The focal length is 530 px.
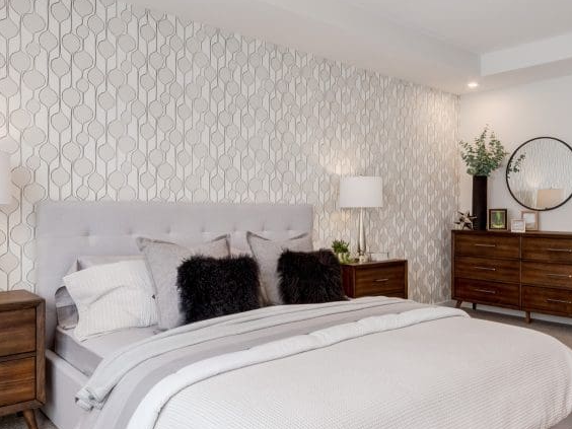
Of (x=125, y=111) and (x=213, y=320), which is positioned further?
(x=125, y=111)

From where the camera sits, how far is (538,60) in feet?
15.0

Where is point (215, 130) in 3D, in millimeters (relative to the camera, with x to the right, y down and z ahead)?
(-490, -596, 3822)

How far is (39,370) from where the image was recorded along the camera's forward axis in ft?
8.77

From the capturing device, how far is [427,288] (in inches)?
211

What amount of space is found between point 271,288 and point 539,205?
3.30 metres

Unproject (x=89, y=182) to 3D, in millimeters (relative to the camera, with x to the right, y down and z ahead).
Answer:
(-1167, -192, 3274)

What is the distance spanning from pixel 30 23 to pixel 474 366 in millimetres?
2922

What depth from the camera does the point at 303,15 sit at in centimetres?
355

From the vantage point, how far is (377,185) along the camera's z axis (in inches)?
172

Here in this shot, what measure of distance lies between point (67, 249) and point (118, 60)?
47.5 inches

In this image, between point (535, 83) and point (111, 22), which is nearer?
point (111, 22)

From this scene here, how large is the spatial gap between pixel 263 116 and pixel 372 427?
2925 mm

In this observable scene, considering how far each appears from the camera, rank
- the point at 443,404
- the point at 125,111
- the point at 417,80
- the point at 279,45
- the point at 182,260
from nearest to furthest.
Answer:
the point at 443,404
the point at 182,260
the point at 125,111
the point at 279,45
the point at 417,80

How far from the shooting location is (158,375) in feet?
6.22

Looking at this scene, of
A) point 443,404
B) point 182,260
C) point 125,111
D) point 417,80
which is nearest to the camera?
point 443,404

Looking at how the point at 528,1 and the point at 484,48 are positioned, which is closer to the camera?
the point at 528,1

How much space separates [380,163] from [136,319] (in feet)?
9.56

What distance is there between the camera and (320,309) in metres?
2.77

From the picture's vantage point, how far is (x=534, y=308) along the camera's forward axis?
15.4ft

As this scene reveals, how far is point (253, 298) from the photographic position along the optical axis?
9.29 ft

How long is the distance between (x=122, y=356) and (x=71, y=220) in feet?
4.19

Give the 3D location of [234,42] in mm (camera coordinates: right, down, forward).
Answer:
(-362, -1254, 3924)
